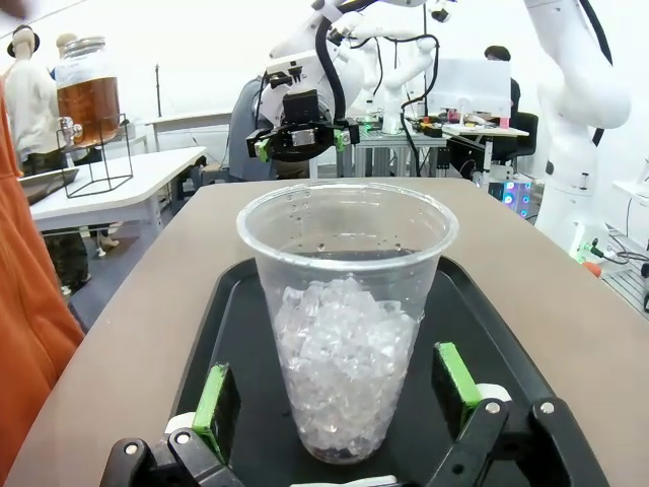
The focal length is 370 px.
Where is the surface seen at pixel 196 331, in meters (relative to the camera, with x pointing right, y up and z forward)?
(-0.127, -0.062, 0.315)

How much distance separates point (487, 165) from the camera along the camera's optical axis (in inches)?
93.10

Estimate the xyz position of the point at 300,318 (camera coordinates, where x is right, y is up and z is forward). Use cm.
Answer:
(-1.3, -2.1, 13.6)

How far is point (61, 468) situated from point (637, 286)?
0.912 meters

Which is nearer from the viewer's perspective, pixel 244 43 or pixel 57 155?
pixel 57 155

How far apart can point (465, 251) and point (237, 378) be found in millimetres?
329

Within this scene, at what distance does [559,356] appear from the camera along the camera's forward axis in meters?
0.276

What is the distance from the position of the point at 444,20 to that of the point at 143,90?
3.059 meters

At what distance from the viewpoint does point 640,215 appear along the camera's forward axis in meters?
2.208

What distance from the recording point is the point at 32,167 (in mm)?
1520

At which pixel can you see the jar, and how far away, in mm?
[90, 96], 621 mm

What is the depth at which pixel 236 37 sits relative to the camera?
312.6 centimetres

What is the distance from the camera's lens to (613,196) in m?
2.421

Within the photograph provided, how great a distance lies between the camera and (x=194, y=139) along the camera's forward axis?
11.511 ft

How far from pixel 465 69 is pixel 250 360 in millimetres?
2351

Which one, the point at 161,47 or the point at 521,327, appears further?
the point at 161,47

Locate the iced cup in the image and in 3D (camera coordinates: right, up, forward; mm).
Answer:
(345,304), at (4, -15, 127)

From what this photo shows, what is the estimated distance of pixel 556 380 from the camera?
9.88 inches

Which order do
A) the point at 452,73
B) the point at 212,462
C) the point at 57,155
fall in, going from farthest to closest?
the point at 452,73 → the point at 57,155 → the point at 212,462
